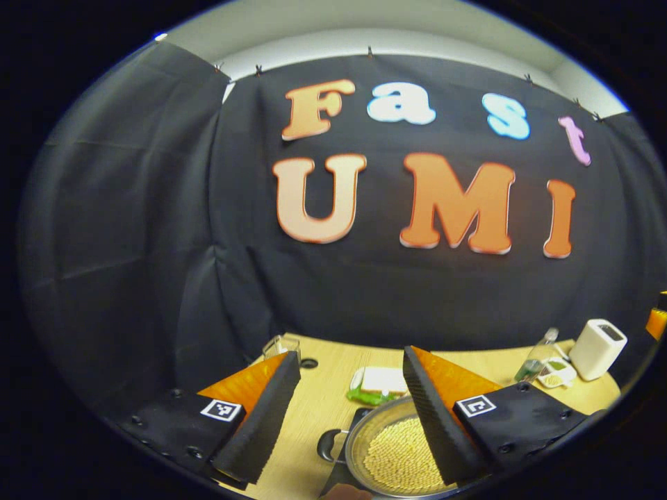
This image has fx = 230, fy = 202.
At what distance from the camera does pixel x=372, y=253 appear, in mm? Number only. 583
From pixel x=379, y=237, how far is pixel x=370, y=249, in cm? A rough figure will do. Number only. 4
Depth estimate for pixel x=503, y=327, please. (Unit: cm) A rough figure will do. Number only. 49
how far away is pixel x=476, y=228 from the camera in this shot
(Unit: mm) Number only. 481
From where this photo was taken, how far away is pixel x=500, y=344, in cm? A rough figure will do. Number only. 49
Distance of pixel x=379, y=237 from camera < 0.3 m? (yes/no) No
